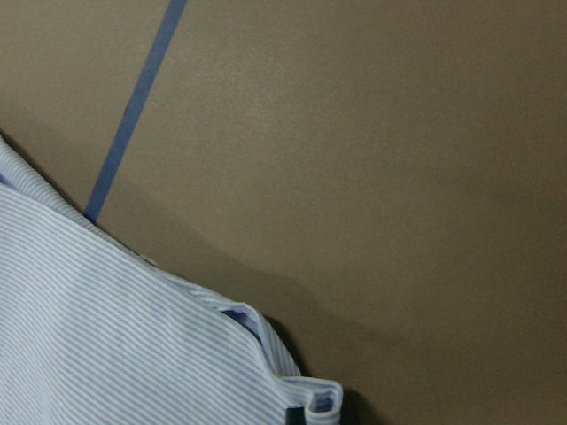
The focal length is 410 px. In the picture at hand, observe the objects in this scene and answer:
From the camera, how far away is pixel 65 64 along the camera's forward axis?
23.8 cm

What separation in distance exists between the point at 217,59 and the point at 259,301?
0.387 feet

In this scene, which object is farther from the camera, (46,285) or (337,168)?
(46,285)

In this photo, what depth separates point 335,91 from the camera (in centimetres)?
17.8

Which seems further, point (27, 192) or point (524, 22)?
point (27, 192)

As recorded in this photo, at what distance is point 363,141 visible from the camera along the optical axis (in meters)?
0.171

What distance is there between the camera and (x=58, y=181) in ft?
0.751

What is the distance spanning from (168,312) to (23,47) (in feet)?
0.650

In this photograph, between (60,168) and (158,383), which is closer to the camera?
(158,383)

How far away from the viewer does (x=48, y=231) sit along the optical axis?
0.205 m

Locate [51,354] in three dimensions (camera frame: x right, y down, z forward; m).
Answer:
(-0.109, 0.067, 0.191)

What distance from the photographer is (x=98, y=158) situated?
0.220 meters

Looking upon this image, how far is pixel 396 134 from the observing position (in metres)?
0.166

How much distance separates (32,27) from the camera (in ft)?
0.829

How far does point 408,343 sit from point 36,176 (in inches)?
8.03

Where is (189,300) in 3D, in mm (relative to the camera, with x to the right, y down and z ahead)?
(-41, 39, 177)

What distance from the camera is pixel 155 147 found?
20.8 centimetres

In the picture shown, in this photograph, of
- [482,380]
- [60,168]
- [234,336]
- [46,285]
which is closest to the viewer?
[482,380]

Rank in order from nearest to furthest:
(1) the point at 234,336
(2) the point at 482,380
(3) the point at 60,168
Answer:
(2) the point at 482,380 → (1) the point at 234,336 → (3) the point at 60,168

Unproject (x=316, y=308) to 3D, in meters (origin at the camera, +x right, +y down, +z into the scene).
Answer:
(0.013, 0.040, 0.169)

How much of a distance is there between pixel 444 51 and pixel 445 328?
10.8 centimetres

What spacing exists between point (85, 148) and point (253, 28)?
0.112 m

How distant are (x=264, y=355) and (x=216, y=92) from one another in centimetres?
12.3
